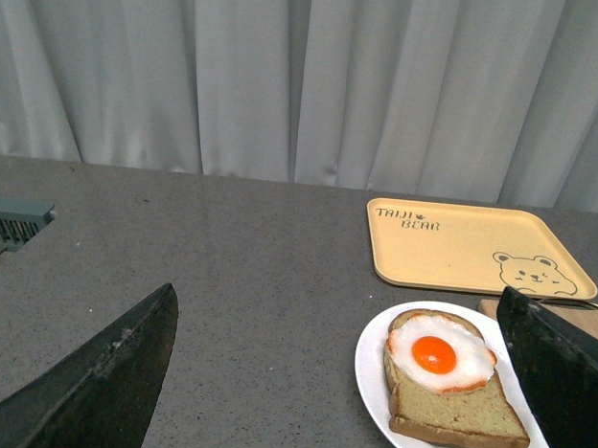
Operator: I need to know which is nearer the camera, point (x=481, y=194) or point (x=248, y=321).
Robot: point (x=248, y=321)
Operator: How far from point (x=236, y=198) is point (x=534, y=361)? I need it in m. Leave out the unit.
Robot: 0.648
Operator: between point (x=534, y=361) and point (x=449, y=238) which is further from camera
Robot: point (x=449, y=238)
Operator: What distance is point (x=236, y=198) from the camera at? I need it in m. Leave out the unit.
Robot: 0.705
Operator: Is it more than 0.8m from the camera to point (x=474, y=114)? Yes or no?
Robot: no
